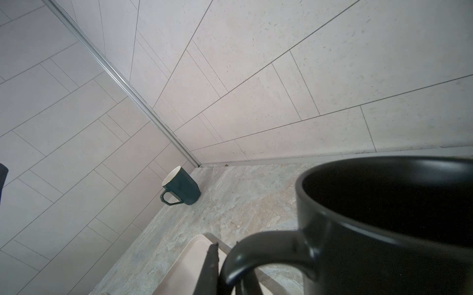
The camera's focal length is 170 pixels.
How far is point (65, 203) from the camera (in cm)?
62.6
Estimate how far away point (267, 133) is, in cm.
42.4
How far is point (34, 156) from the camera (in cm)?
58.9
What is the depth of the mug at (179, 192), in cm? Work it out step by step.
Real size ≈ 12.3 cm
Edge pixels: (165, 177), (190, 204)
Size in the image = √((190 − 165)² + (204 − 177)²) = 37 px
Depth = focal length × real size / size in the image = 170 × 12.3 / 37 = 56.5 cm
